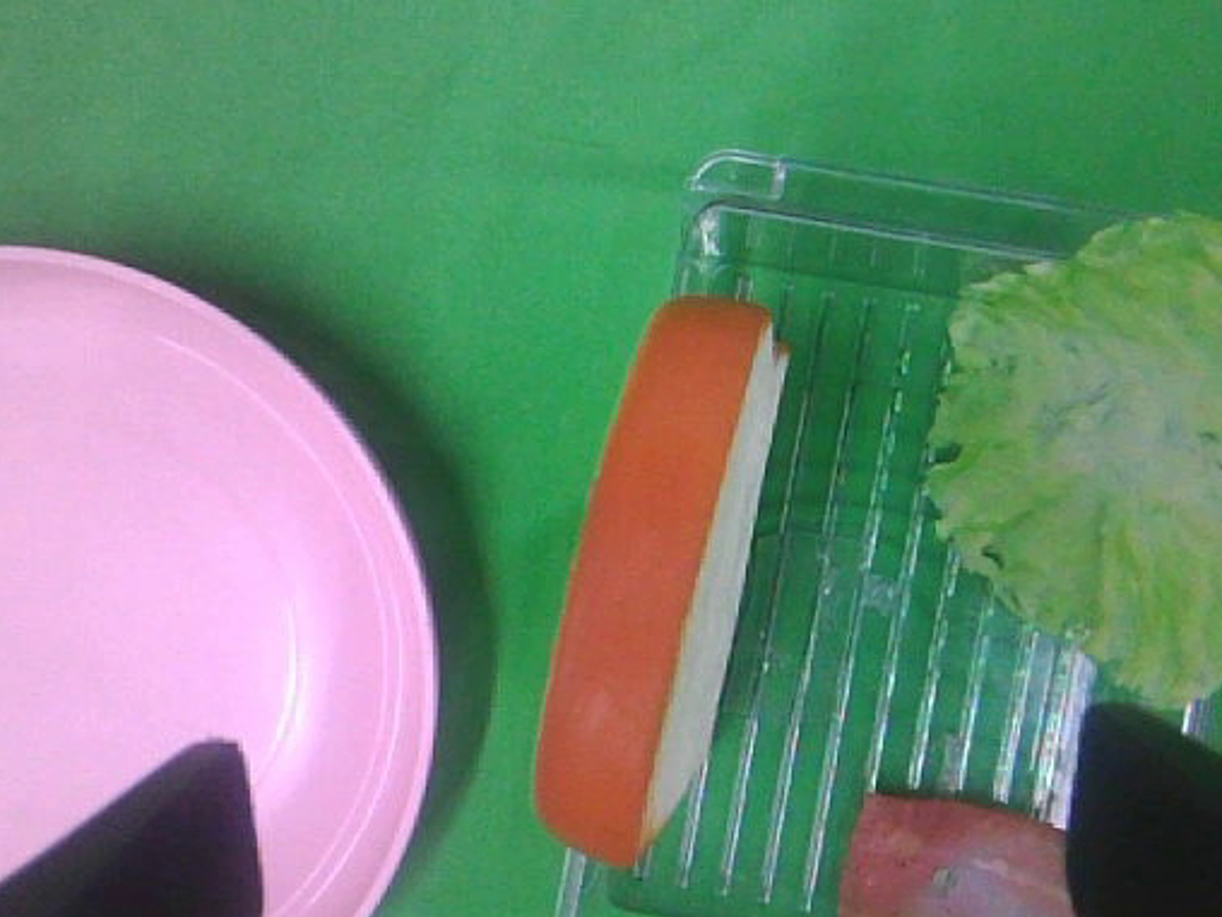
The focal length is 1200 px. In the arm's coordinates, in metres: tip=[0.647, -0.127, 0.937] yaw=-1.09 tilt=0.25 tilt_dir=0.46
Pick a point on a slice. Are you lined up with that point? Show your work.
Slice: at (638, 665)
Where the gripper would land: (631, 644)
Offset right in the image ≈ 0.002 m
Offset up in the image ≈ -0.003 m
Image right, in the arm's axes = (cos(yaw), sin(yaw)) = (cos(-1.09), sin(-1.09)) = (0.462, -0.887)
Image up, in the arm's axes = (-sin(yaw), cos(yaw)) = (0.887, 0.462)
Move = offset right · image right + offset up · image up = 0.002 · (0.462, -0.887) + (-0.003) · (0.887, 0.462) = (-0.002, -0.003) m
Goal = tip + move = (0.647, -0.127) + (-0.002, -0.003) = (0.645, -0.130) m
Distance to move = √((-0.002)² + (-0.003)²) = 0.004 m
Lined up (within 0.02 m)? 0.004 < 0.02, so yes
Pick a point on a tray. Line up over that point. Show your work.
Tray: at (879, 672)
Where the gripper would land: (631, 644)
Offset right in the image ≈ 0.069 m
Offset up in the image ≈ -0.037 m
Image right, in the arm's axes = (cos(yaw), sin(yaw)) = (cos(-1.09), sin(-1.09)) = (0.462, -0.887)
Image up, in the arm's axes = (-sin(yaw), cos(yaw)) = (0.887, 0.462)
Move = offset right · image right + offset up · image up = 0.069 · (0.462, -0.887) + (-0.037) · (0.887, 0.462) = (-0.001, -0.078) m
Goal = tip + move = (0.647, -0.127) + (-0.001, -0.078) = (0.646, -0.205) m
Distance to move = √((-0.001)² + (-0.078)²) = 0.078 m
Lined up before the move (within 0.02 m)? 0.078 ≥ 0.02, so no
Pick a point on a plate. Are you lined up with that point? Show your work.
Plate: at (143, 549)
Where the gripper would land: (631, 644)
Offset right in the image ≈ -0.125 m
Offset up in the image ≈ -0.007 m (as if seen from straight overhead; perspective puts the point's pixel above the landing spot)
Image right, in the arm's axes = (cos(yaw), sin(yaw)) = (cos(-1.09), sin(-1.09)) = (0.462, -0.887)
Image up, in the arm's axes = (-sin(yaw), cos(yaw)) = (0.887, 0.462)
Move = offset right · image right + offset up · image up = -0.125 · (0.462, -0.887) + (-0.007) · (0.887, 0.462) = (-0.064, 0.108) m
Goal = tip + move = (0.647, -0.127) + (-0.064, 0.108) = (0.583, -0.019) m
Distance to move = √((-0.064)² + 0.108²) = 0.126 m
Lined up (within 0.02 m)? 0.126 ≥ 0.02, so no
